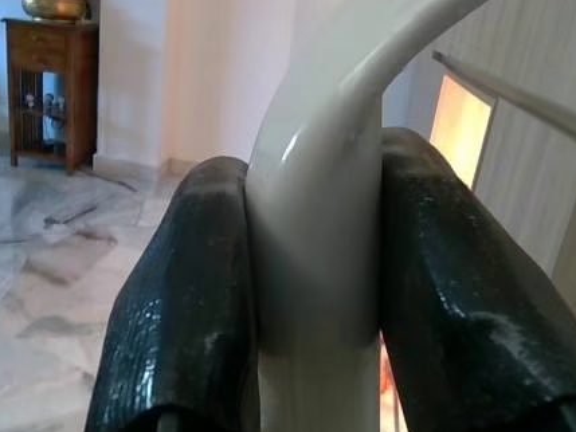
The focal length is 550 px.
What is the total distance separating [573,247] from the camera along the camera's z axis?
0.624 meters

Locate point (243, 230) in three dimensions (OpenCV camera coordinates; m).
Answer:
(-0.006, 0.002, 0.070)

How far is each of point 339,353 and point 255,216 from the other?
0.025 metres

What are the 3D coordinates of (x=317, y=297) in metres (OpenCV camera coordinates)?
(0.004, 0.011, 0.077)

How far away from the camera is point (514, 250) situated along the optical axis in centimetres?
6.7

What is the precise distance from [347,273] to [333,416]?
26 millimetres

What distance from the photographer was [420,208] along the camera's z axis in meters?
0.068

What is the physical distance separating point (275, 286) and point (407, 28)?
1.49 inches

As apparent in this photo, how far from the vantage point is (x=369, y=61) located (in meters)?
0.068

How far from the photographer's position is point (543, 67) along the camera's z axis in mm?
826

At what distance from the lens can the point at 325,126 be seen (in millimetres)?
69

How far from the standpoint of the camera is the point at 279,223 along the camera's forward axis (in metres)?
0.072

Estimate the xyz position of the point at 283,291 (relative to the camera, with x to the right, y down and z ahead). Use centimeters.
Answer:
(-0.1, 1.0, 7.7)

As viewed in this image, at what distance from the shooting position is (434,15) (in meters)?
0.067

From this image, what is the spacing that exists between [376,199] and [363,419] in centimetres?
3.9

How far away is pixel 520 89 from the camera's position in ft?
2.958

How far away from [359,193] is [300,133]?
1.1 centimetres
